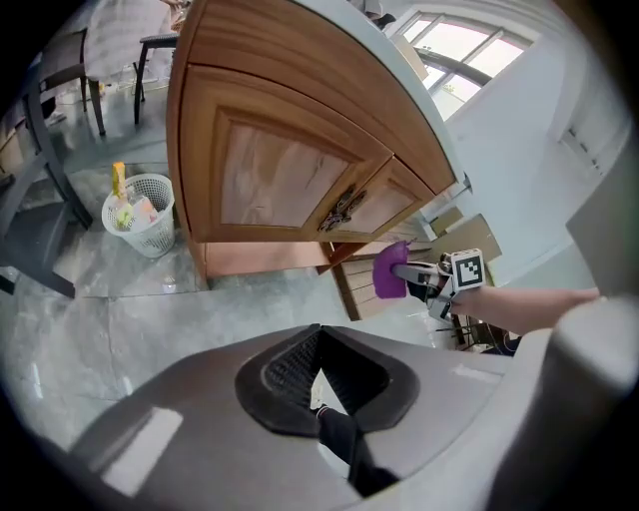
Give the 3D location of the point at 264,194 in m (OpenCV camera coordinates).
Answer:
(-0.085, -0.092, 0.222)

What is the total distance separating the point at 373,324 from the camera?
0.948m

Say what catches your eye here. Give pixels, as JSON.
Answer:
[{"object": "white mesh wastebasket", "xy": [139, 216]}]

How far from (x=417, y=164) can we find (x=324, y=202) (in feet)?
0.670

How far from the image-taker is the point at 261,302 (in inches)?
25.77

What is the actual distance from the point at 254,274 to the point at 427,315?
178.5 cm

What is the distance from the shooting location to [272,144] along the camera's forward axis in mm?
154

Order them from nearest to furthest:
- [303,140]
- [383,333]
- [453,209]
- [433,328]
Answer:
[303,140] < [383,333] < [433,328] < [453,209]

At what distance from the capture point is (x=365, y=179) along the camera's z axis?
25.1cm

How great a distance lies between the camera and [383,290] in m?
0.336

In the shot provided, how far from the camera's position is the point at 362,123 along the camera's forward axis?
0.152 m

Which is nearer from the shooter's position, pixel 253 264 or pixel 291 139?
pixel 291 139

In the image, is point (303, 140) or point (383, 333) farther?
point (383, 333)

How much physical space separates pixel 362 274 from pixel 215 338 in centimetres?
86.5

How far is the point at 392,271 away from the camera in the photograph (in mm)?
322

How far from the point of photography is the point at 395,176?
262 mm

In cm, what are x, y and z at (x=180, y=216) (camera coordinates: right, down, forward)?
(-22.4, -5.9, 19.2)

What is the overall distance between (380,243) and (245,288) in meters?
0.931
